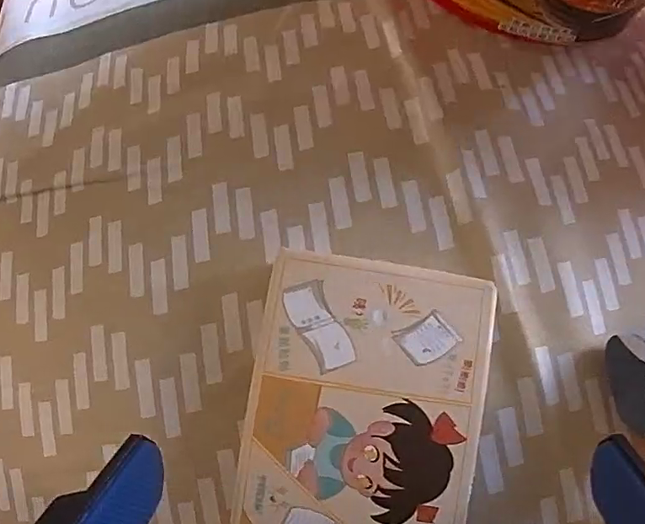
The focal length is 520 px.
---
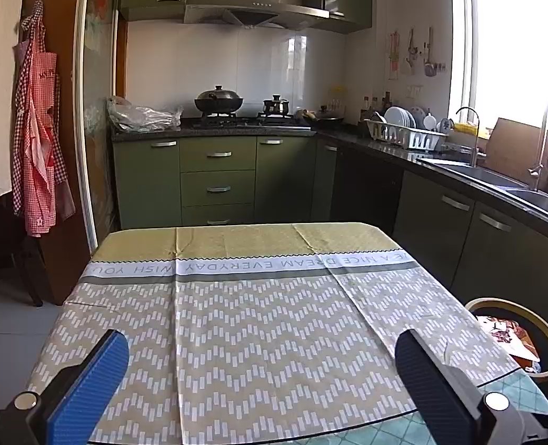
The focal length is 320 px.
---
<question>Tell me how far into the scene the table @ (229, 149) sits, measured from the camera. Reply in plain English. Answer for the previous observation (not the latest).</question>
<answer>It's 6.1 inches away.</answer>
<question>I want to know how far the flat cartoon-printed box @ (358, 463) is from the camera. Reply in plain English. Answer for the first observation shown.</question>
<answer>4.4 inches.</answer>
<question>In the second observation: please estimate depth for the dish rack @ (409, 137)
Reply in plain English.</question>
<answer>60.1 inches from the camera.</answer>
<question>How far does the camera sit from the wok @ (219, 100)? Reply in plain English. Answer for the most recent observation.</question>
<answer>Depth: 76.4 inches.</answer>
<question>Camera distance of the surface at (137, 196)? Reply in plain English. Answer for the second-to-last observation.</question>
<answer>I'd estimate 6.0 inches.</answer>
